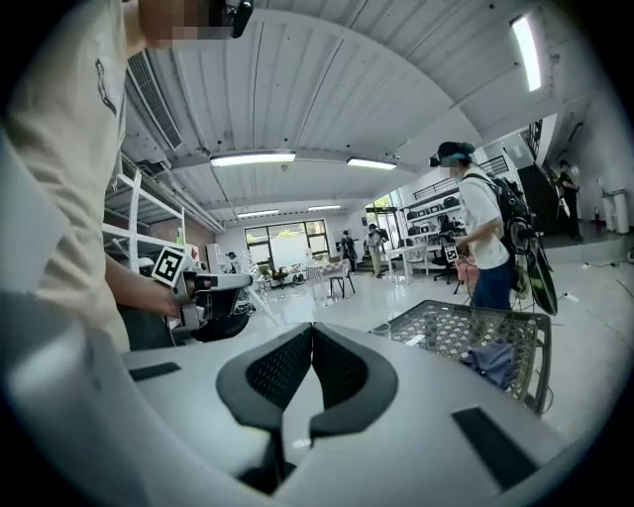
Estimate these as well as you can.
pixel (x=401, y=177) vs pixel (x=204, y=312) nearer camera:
Pixel (x=204, y=312).
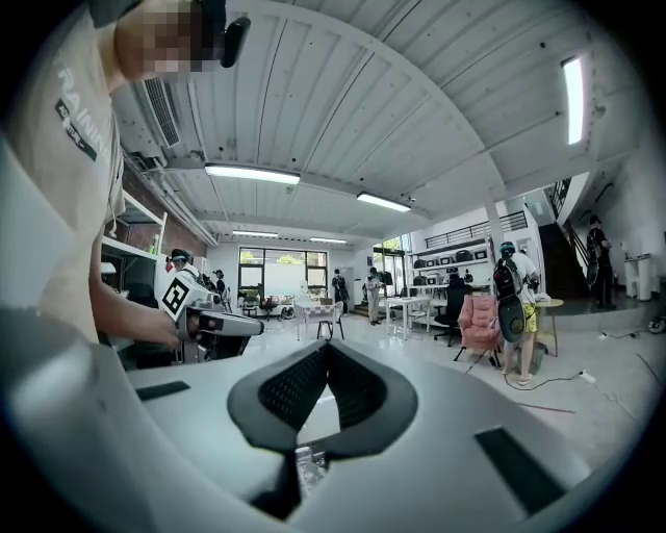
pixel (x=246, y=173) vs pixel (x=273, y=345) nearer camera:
Pixel (x=246, y=173).
